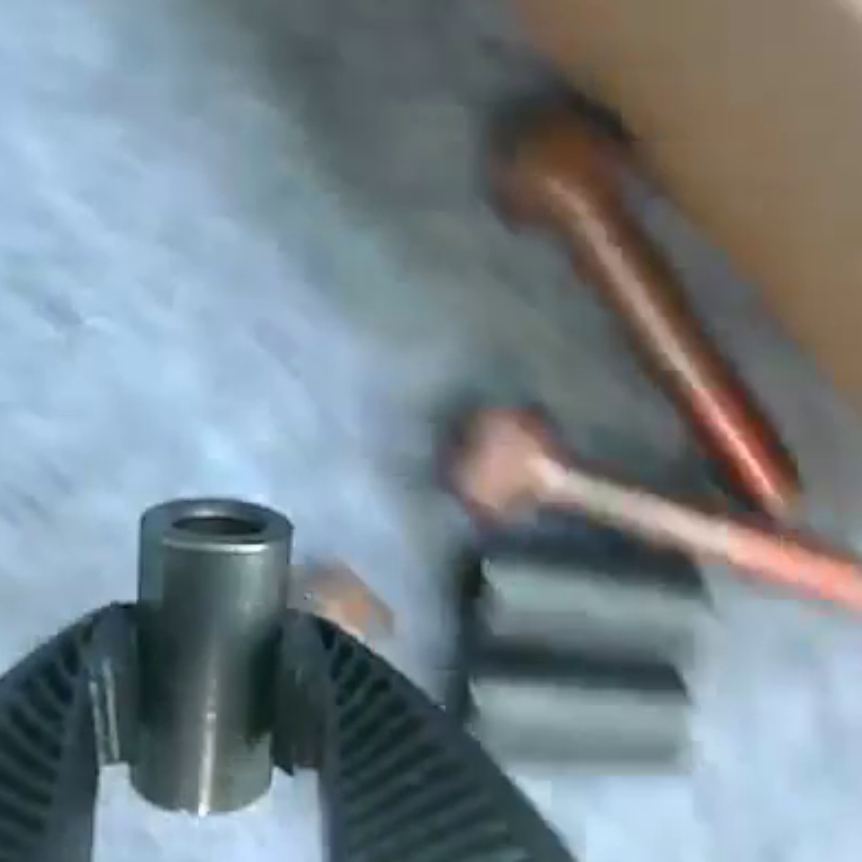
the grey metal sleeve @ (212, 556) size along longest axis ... 0.04 m
